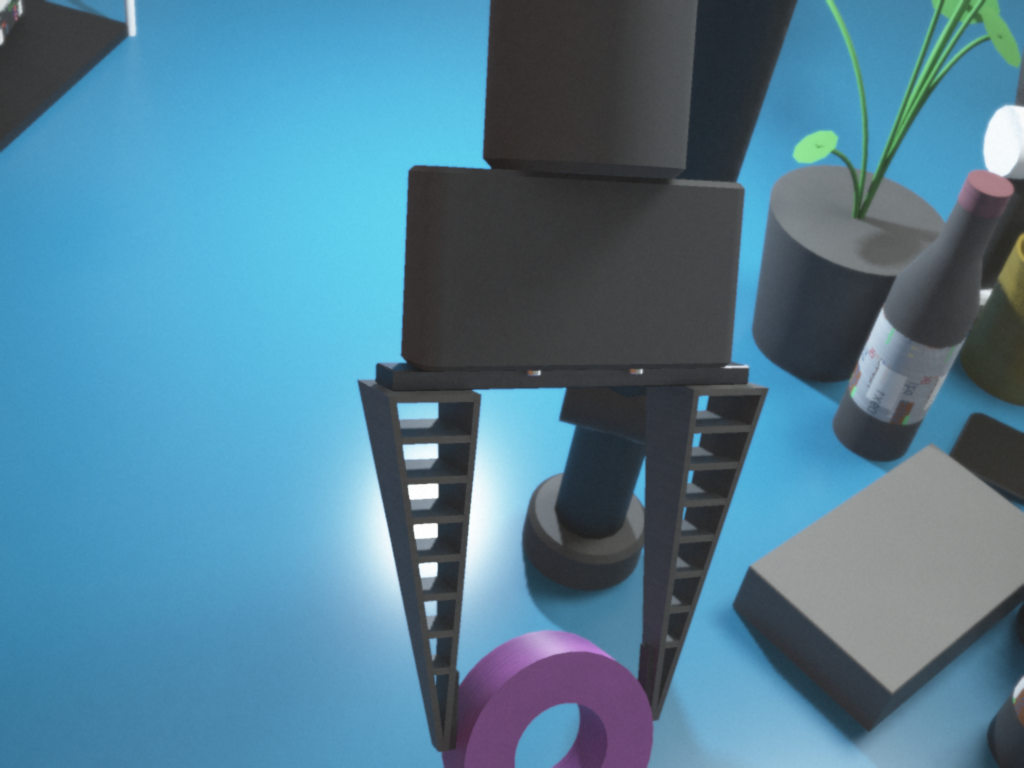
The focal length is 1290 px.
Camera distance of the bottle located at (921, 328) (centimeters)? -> 88.1 centimeters
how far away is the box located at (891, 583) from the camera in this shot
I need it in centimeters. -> 82.1 centimeters
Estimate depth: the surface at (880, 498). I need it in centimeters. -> 87.6 centimeters
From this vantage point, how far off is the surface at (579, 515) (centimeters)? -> 81.0 centimeters
